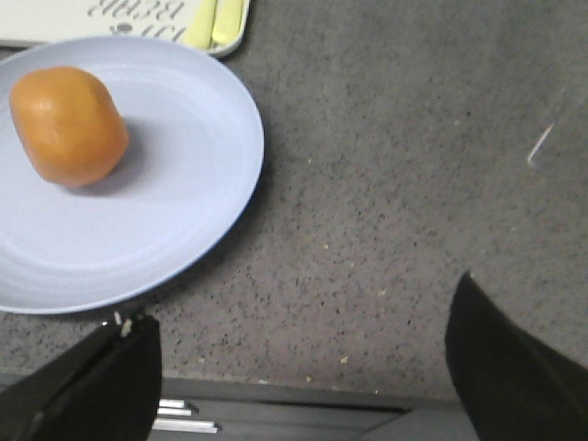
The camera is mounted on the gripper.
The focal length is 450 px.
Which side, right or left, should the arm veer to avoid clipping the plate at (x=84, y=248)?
right
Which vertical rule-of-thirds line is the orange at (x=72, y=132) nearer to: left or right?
left
